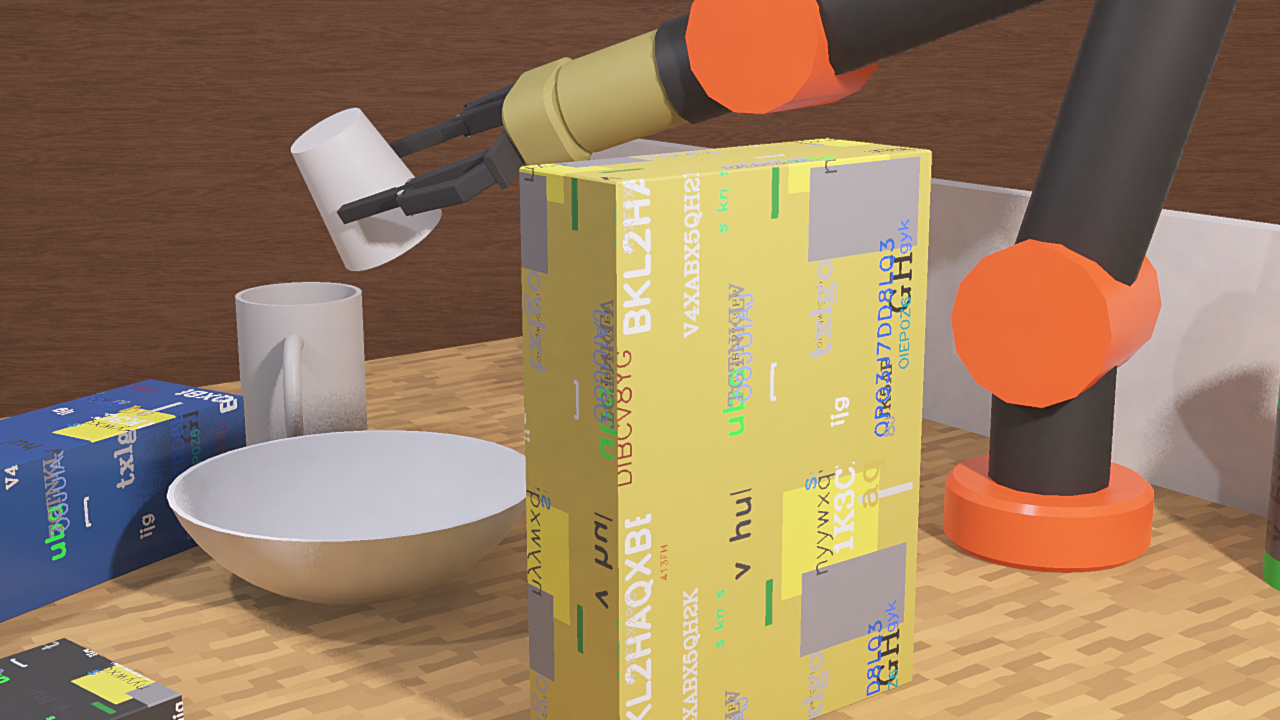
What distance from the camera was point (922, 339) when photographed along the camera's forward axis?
686 mm

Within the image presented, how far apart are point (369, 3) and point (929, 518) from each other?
286.5cm

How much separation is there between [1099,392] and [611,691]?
0.354 m

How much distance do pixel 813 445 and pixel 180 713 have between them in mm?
269

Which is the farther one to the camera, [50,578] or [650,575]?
[50,578]

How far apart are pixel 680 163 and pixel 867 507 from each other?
0.543 feet

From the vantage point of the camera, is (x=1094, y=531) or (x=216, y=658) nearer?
(x=216, y=658)

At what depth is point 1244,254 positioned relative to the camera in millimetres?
923

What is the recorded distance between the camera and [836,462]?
66.7 centimetres

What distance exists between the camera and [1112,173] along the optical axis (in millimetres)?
812

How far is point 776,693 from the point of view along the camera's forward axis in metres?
0.670

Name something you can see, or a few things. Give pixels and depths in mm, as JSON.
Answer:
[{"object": "bowl", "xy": [350, 506], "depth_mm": 910}, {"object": "cup", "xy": [354, 174], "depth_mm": 1074}]

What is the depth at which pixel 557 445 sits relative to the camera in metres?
0.627

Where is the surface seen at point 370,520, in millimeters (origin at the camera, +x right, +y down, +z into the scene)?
(-146, 87, 905)

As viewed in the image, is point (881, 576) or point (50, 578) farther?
point (50, 578)

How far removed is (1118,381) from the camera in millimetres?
1004

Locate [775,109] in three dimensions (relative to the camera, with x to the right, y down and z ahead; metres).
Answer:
(0.075, -0.140, 0.929)

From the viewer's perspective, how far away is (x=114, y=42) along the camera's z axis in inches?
139.72
